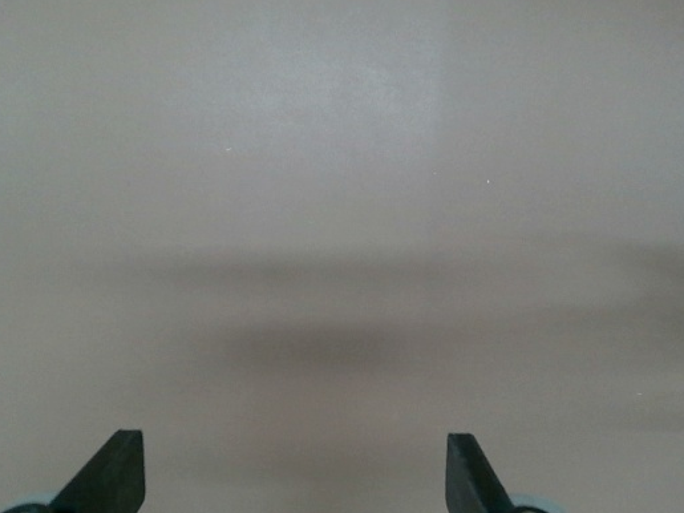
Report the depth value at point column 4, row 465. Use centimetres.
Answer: 58.1 cm from the camera.
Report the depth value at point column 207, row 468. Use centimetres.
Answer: 59.4 cm from the camera.
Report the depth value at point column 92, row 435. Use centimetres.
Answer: 58.0 cm from the camera.
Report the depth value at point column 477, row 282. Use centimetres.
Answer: 57.0 cm from the camera.
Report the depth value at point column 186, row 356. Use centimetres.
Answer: 56.9 cm from the camera.
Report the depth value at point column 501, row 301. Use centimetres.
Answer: 57.5 cm from the camera.
